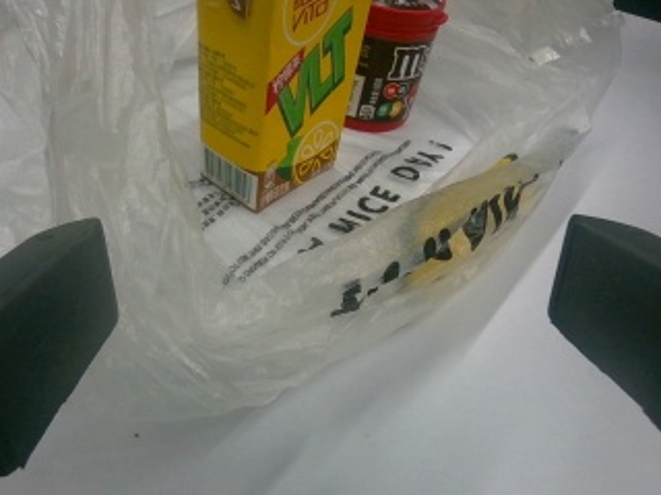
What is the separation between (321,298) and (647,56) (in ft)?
1.626

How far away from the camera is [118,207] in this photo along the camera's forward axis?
0.137 meters

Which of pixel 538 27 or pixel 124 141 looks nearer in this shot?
pixel 124 141

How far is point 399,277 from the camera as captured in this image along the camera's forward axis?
0.159 metres

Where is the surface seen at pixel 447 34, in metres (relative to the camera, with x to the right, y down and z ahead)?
(0.079, -0.145, 0.309)

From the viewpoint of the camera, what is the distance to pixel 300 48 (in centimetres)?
17.7

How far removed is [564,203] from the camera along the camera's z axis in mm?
271

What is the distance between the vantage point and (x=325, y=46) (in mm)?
189

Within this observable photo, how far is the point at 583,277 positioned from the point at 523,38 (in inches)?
10.41

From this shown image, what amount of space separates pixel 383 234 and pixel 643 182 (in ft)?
0.747

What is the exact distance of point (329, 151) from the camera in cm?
23.9

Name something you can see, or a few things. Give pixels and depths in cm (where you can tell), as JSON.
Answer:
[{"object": "yellow juice carton", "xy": [279, 83], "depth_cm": 17.9}, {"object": "bag", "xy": [52, 133]}, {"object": "small red-lidded candy tub", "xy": [393, 62], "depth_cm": 25.1}]

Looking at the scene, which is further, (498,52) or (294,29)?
(498,52)

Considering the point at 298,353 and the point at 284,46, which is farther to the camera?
the point at 284,46

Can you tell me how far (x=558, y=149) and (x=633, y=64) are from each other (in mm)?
281

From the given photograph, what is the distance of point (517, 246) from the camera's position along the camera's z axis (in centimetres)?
23.6

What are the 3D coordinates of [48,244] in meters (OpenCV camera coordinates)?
(-0.047, -0.001, 0.072)

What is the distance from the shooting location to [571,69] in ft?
0.933
